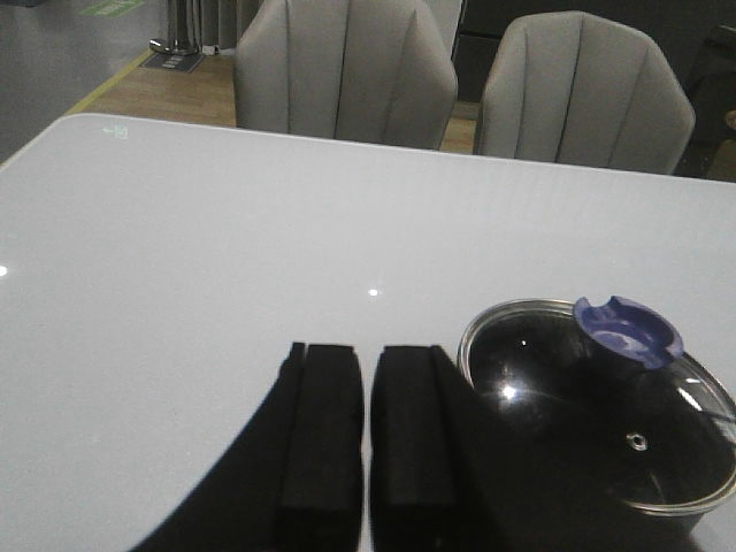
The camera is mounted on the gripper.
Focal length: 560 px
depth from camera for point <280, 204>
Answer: Approximately 27 in.
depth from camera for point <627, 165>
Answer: Approximately 50 in.
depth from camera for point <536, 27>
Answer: Approximately 48 in.
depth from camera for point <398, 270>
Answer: Approximately 23 in.
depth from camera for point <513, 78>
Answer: Approximately 46 in.
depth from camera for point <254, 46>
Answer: Approximately 43 in.
